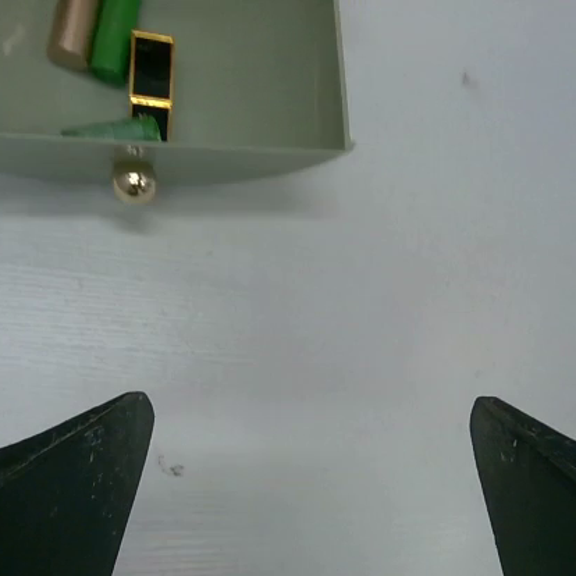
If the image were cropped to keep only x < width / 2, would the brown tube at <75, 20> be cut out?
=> no
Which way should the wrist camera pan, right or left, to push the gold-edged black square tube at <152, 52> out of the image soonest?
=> right
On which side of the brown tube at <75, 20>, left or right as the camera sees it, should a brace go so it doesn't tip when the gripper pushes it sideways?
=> left
